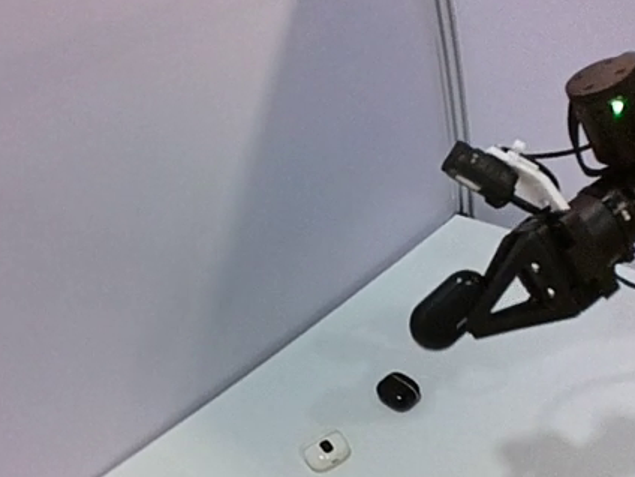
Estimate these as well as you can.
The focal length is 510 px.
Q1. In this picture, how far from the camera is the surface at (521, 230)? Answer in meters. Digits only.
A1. 0.34

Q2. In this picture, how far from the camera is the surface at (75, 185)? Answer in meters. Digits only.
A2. 0.50

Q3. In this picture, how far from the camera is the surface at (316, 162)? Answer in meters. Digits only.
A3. 0.73

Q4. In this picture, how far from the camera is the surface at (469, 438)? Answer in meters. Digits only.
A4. 0.56

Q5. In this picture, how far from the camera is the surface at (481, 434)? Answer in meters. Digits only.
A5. 0.56

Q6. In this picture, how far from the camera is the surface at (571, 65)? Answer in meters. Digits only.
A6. 0.74

